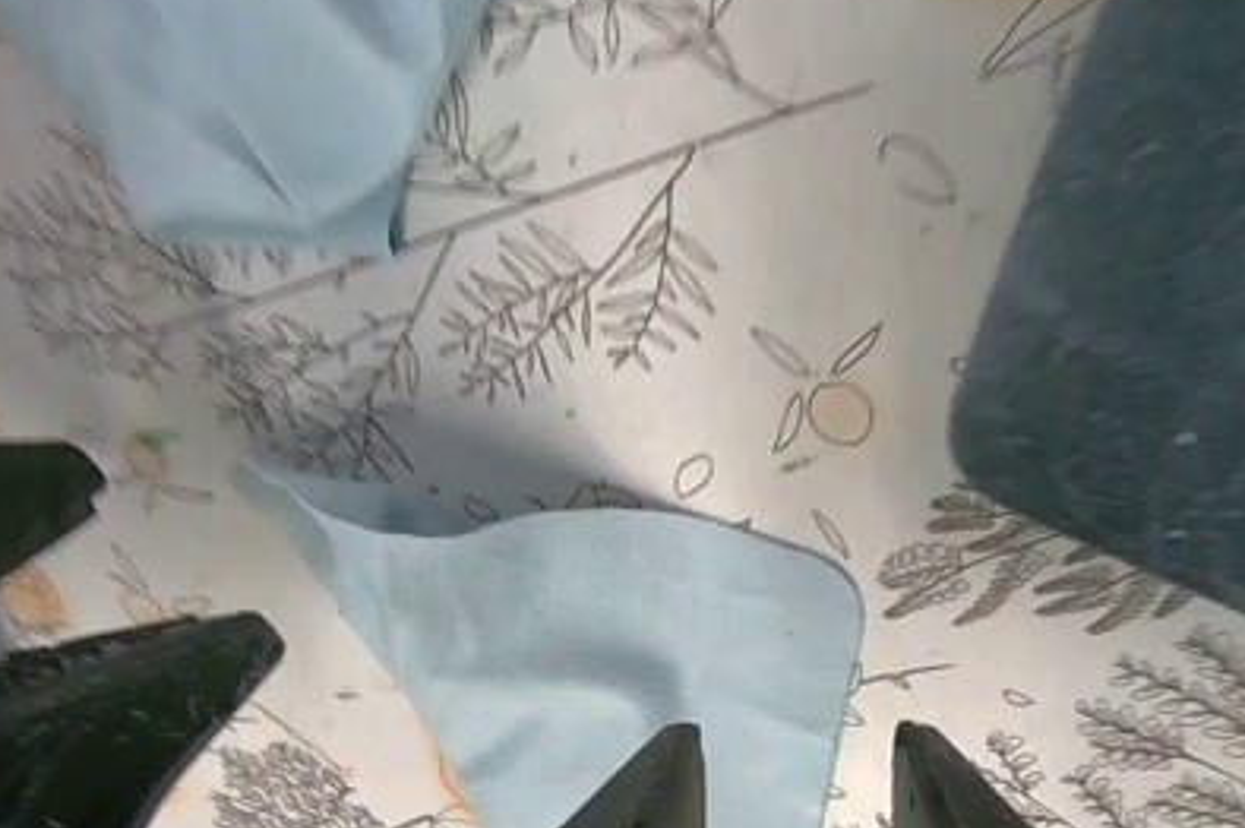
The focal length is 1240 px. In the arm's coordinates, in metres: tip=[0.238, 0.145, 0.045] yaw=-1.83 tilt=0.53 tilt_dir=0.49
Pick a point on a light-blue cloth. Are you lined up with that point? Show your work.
Light-blue cloth: at (248, 14)
Where the gripper would land: (890, 614)
Offset right in the picture: about -0.079 m
Offset up in the picture: about 0.080 m
Picture right, in the arm's axes = (cos(yaw), sin(yaw)) = (cos(-1.83), sin(-1.83)) = (-0.256, -0.967)
Picture up, in the arm's axes = (-sin(yaw), cos(yaw)) = (0.967, -0.256)
Move = offset right * picture right + offset up * picture up = -0.079 * (-0.256, -0.967) + 0.080 * (0.967, -0.256) = (0.098, 0.056) m
Target = tip + move = (0.238, 0.145) + (0.098, 0.056) = (0.336, 0.201) m
Distance to move = sqrt(0.098^2 + 0.056^2) = 0.113 m
Lined up (within 0.02 m)? 0.113 >= 0.02, so no
